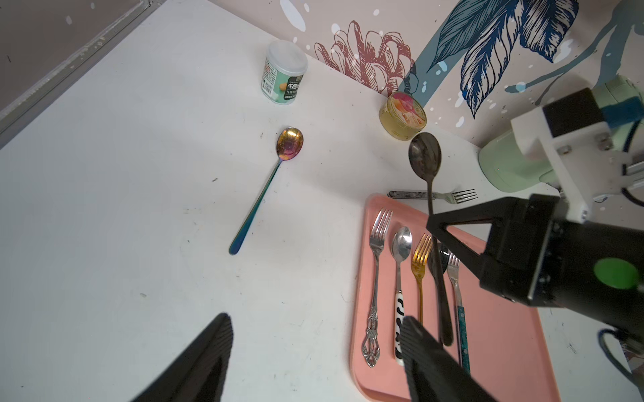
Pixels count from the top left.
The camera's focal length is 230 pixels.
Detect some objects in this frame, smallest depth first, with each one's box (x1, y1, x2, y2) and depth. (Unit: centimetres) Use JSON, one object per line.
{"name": "silver fork", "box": [362, 208, 393, 367], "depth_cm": 29.1}
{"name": "white plastic container", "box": [261, 40, 308, 105], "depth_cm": 35.8}
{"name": "silver spoon", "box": [229, 127, 303, 255], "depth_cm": 36.2}
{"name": "silver spoon", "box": [391, 226, 412, 365], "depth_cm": 36.4}
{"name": "pink tray", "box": [350, 195, 560, 402], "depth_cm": 37.1}
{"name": "gold fork", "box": [411, 233, 432, 325], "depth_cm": 37.5}
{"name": "silver fork", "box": [447, 251, 470, 374], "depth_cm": 40.0}
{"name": "light green pitcher", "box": [478, 75, 644, 193], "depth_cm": 53.3}

